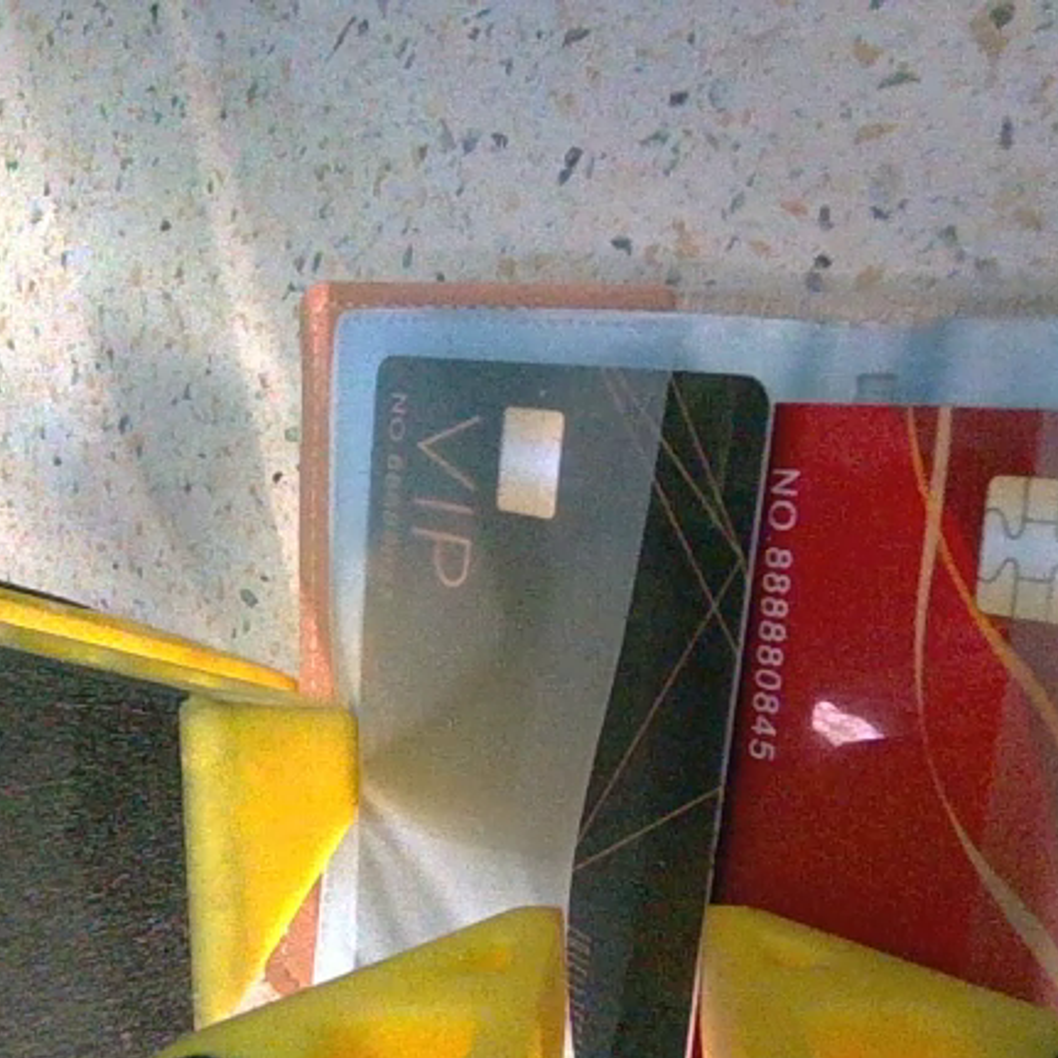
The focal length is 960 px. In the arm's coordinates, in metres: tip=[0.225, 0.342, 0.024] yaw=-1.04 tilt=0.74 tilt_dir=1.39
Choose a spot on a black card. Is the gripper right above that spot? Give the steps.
Black card: pixel (651, 713)
Where the gripper would land: (647, 947)
Error right in the image ≈ 0.001 m
Error up in the image ≈ 0.024 m
Image right, in the arm's axes = (cos(yaw), sin(yaw)) = (cos(-1.04), sin(-1.04)) = (0.506, -0.862)
Image up, in the arm's axes = (-sin(yaw), cos(yaw)) = (0.862, 0.506)
Move = error right × image right + error up × image up = 0.001 × (0.506, -0.862) + 0.024 × (0.862, 0.506) = (0.021, 0.011) m
Goal = tip + move = (0.225, 0.342) + (0.021, 0.011) = (0.246, 0.353) m
Length of the move = √(0.021² + 0.011²) = 0.024 m
Lined up (within 0.02 m)? 0.024 ≥ 0.02, so no
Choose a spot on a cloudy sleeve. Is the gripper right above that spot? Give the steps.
Cloudy sleeve: pixel (455, 835)
Where the gripper would land: (647, 947)
Error right in the image ≈ -0.028 m
Error up in the image ≈ 0.007 m
Image right, in the arm's axes = (cos(yaw), sin(yaw)) = (cos(-1.04), sin(-1.04)) = (0.506, -0.862)
Image up, in the arm's axes = (-sin(yaw), cos(yaw)) = (0.862, 0.506)
Move = error right × image right + error up × image up = -0.028 × (0.506, -0.862) + 0.007 × (0.862, 0.506) = (-0.008, 0.028) m
Goal = tip + move = (0.225, 0.342) + (-0.008, 0.028) = (0.217, 0.370) m
Length of the move = √((-0.008)² + 0.028²) = 0.029 m
Lined up (within 0.02 m)? 0.029 ≥ 0.02, so no
